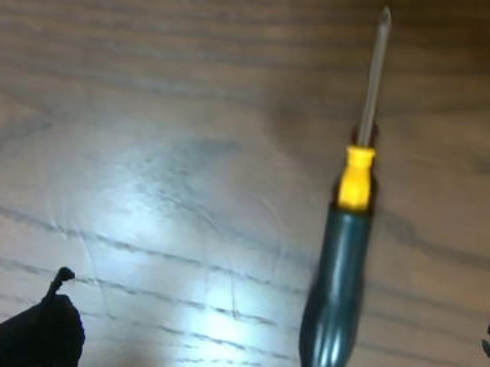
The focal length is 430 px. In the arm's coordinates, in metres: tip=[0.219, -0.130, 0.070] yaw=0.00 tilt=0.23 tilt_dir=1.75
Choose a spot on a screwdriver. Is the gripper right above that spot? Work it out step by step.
Screwdriver: at (339, 283)
Spot straight below the gripper: (290, 217)
Gap right in the image ≈ 0.020 m
Gap up in the image ≈ -0.021 m
Image right, in the arm's axes = (cos(yaw), sin(yaw)) = (cos(0.00), sin(0.00)) = (1.000, 0.000)
Image up, in the arm's axes = (-sin(yaw), cos(yaw)) = (0.000, 1.000)
Move = gap right × image right + gap up × image up = 0.020 × (1.000, 0.000) + (-0.021) × (0.000, 1.000) = (0.020, -0.021) m
Goal = tip + move = (0.219, -0.130) + (0.020, -0.021) = (0.239, -0.151) m
Distance to move = √(0.020² + (-0.021)²) = 0.029 m
Lined up (within 0.02 m)? 0.029 ≥ 0.02, so no
